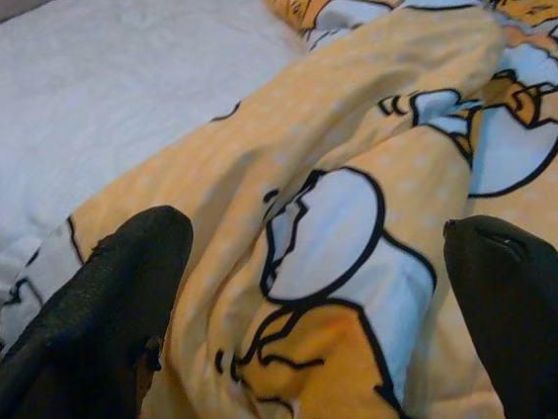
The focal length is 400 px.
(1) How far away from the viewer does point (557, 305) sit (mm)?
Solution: 65
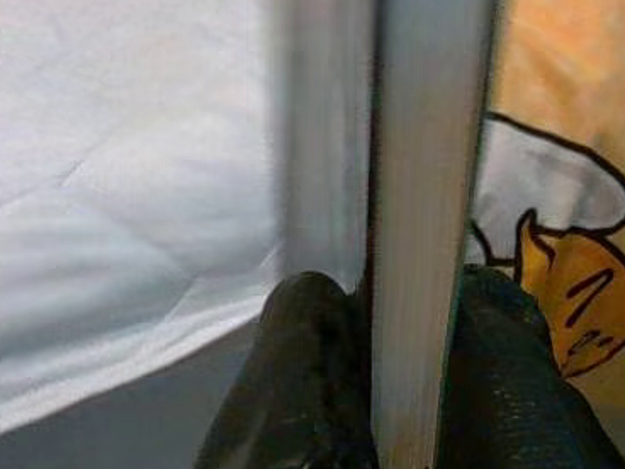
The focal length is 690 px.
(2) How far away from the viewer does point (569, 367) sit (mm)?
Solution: 447
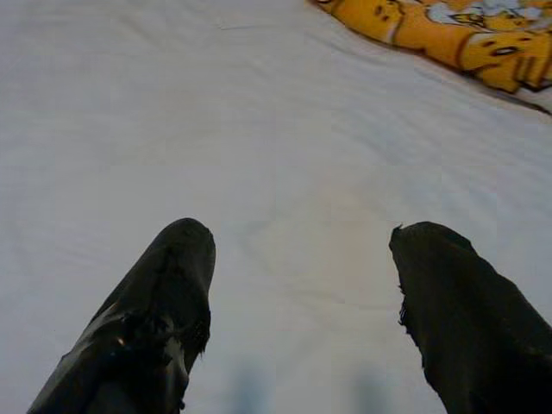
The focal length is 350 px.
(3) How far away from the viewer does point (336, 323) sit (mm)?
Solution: 229
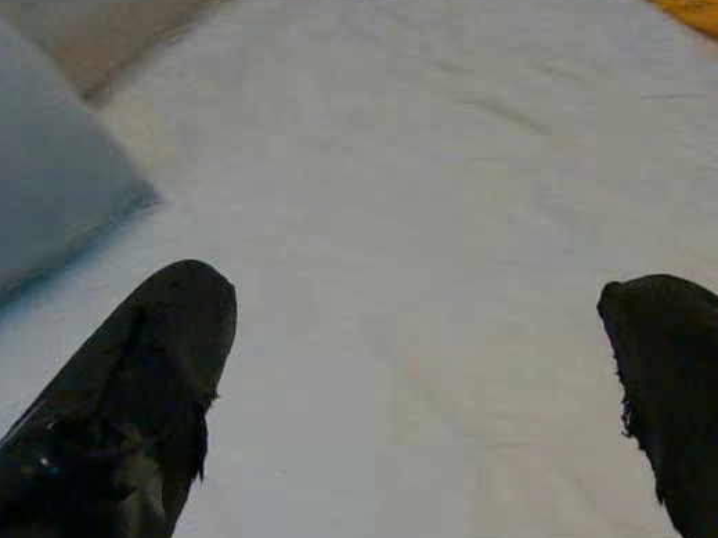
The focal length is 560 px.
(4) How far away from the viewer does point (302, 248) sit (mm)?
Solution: 400
